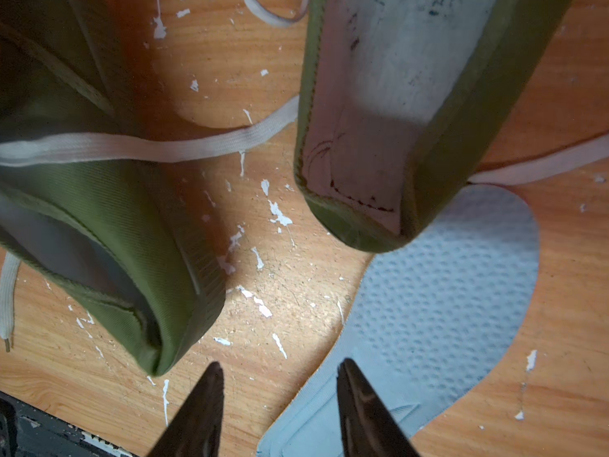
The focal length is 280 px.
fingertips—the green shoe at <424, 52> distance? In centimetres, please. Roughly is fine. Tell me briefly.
The distance separating the green shoe at <424, 52> from the fingertips is 15 centimetres.
